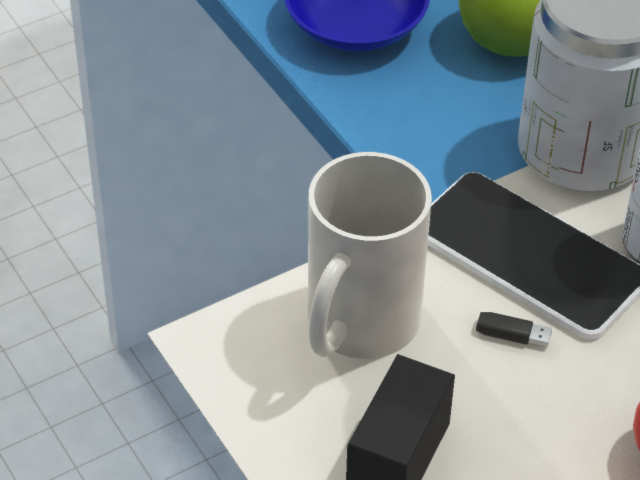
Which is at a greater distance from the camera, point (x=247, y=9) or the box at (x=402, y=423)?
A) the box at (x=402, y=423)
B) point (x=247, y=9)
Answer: B)
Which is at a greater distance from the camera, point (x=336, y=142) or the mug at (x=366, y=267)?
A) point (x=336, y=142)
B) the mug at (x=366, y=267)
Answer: A)
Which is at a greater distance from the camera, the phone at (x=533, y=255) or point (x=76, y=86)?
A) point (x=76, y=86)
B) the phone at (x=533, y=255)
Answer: A)
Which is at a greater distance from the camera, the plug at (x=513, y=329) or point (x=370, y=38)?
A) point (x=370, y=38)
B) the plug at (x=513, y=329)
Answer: A)
